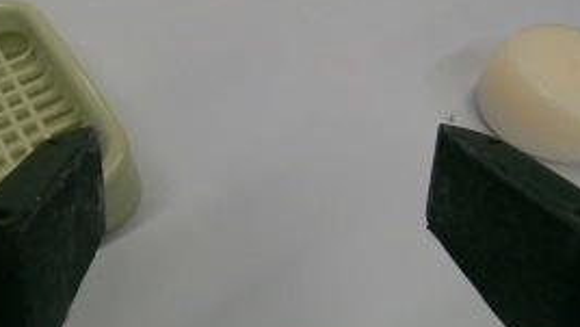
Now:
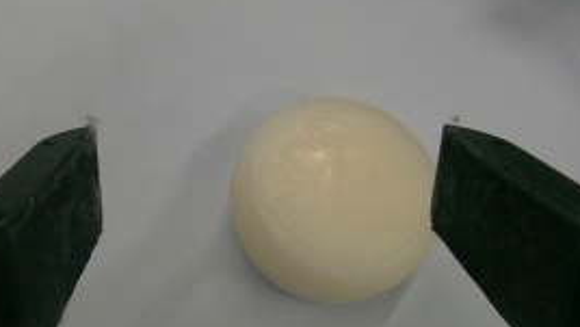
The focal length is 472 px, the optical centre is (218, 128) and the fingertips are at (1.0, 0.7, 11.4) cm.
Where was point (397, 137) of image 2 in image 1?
out of view
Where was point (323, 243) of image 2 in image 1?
[574, 97]
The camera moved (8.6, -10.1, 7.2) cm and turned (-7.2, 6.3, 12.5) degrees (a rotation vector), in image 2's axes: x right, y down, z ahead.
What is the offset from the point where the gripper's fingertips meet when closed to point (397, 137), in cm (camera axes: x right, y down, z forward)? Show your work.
In image 1: out of view, so can't triangulate
Depth ≈ 15.4 cm
Right of the camera = (x − centre x) × depth ÷ focal length = (397 − 218) × 15.4 ÷ 472 = 5.8 cm
Down from the camera = (y − centre y) × depth ÷ focal length = (137 − 128) × 15.4 ÷ 472 = 0.3 cm
From the fingertips = (right, down, depth) − fingertips = (5.8, 0.3, 15.4) − (1.0, 0.7, 11.4) = (4.8, -0.4, 4.0) cm
Between the fingers? no
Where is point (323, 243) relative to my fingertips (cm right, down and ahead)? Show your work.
In image 1: (574, 97)
Lens distortion: small
Corrected for the turn = (574, 97) rotated by (7.2, -6.3, -12.5) degrees = (486, -27)
Parallax in y = -27 − 243 = -270 px
Pixels from centre = -27 − 128 = -155 px
Depth = (focal length × move down − pixels from centre × move ahead) ÷ parallax = (472 × (-10.1) − (-155) × 7.2) ÷ (-270) = (-4767.2 − (-1116)) ÷ (-270) = -3651.2 ÷ (-270) = 13.5 cm
Right of the camera = (x − centre x) × depth ÷ focal length = (323 − 218) × 13.5 ÷ 472 = 3.0 cm
Down from the camera = (y − centre y) × depth ÷ focal length = (243 − 128) × 13.5 ÷ 472 = 3.3 cm
From the fingertips = (right, down, depth) − fingertips = (3.0, 3.3, 13.5) − (1.0, 0.7, 11.4) = (2.0, 2.6, 2.1) cm
Between the fingers? no
